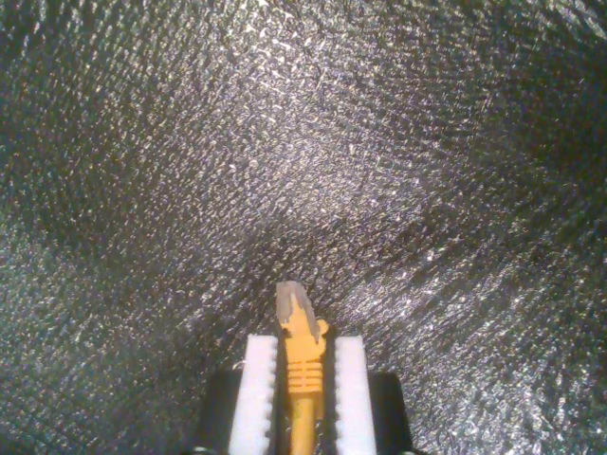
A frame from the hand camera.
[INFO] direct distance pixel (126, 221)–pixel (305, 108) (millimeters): 128
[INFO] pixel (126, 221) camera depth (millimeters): 349
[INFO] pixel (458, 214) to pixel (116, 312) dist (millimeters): 210
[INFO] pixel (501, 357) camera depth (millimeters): 328
